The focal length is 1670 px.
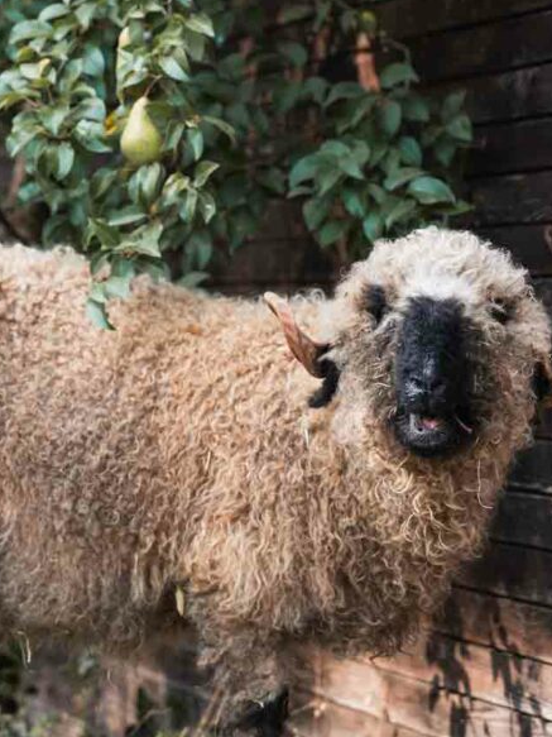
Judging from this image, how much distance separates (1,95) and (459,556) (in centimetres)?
188

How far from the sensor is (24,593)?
16.0 ft

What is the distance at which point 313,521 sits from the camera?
4.59m

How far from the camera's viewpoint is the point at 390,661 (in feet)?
19.4

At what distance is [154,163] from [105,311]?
0.45 meters

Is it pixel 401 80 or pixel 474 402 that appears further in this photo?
pixel 401 80

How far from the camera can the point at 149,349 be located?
486cm

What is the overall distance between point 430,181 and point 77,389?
123 centimetres

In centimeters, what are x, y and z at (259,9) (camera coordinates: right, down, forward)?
(-6, -129, 598)

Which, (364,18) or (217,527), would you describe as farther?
(364,18)

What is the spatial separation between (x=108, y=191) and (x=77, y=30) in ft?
1.64

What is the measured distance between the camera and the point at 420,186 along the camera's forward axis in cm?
502

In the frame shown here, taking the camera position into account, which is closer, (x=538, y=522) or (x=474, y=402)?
(x=474, y=402)

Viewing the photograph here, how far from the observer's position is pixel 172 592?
4925 mm

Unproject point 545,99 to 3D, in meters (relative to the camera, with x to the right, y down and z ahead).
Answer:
(0.81, -0.81, 5.05)

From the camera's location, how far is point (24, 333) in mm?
4893

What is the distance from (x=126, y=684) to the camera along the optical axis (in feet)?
24.3

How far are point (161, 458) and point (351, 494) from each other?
59 cm

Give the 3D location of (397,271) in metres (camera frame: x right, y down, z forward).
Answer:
(0.32, -0.26, 4.41)

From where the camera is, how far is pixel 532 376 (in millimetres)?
4479

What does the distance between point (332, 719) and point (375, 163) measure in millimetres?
2242
